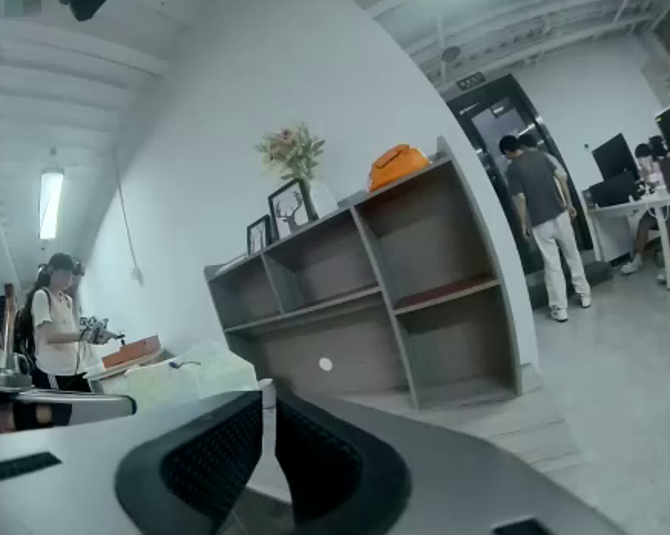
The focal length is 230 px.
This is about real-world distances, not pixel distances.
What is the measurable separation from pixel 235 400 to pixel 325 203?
62.7cm

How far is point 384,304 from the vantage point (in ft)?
2.344

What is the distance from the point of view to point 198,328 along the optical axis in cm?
108.1

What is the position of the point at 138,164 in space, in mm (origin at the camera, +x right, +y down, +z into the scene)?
(-1354, -782, 1207)

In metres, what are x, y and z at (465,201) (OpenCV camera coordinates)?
(0.318, -0.157, 0.547)

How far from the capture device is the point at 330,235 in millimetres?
756

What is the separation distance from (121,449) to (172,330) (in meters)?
1.547

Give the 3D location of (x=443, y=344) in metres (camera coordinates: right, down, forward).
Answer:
(0.320, 0.214, 0.651)

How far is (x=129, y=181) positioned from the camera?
1279 mm

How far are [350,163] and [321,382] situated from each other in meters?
0.770

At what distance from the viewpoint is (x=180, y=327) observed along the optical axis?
3.796 feet

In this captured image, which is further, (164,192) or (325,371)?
(164,192)

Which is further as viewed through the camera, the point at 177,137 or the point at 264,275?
the point at 177,137

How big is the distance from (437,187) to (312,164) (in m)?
0.359

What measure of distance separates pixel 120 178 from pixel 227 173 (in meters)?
1.408

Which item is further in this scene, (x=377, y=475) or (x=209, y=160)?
(x=209, y=160)

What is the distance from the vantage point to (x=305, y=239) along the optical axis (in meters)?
0.748

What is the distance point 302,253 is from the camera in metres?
0.798

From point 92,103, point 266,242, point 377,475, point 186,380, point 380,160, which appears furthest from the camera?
point 92,103

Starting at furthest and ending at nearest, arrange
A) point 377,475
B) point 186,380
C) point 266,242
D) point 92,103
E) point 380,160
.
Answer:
point 92,103 → point 266,242 → point 380,160 → point 186,380 → point 377,475

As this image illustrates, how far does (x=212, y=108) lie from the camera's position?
2.950ft

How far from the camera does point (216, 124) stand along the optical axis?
89.6 centimetres

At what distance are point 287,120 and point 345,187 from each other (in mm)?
355
